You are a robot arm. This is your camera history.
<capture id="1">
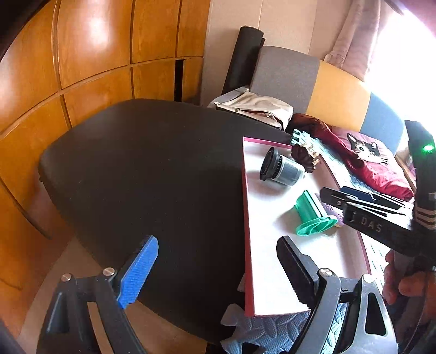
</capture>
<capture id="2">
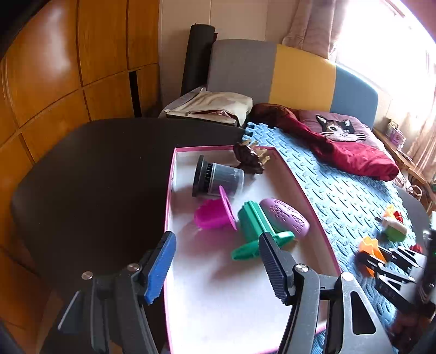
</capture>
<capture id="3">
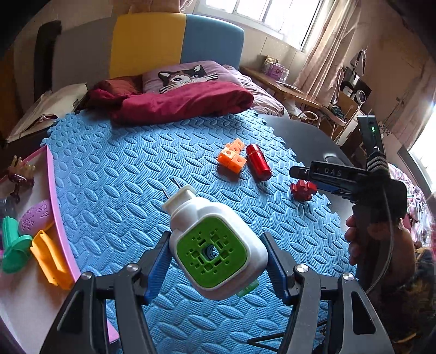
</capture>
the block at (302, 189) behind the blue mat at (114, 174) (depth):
41 millimeters
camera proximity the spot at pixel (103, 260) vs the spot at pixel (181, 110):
the spot at pixel (103, 260)
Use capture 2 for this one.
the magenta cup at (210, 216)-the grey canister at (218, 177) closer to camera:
the magenta cup
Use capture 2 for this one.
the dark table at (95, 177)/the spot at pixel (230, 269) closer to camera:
the spot at pixel (230, 269)
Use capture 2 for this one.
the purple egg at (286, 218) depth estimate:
194 millimeters
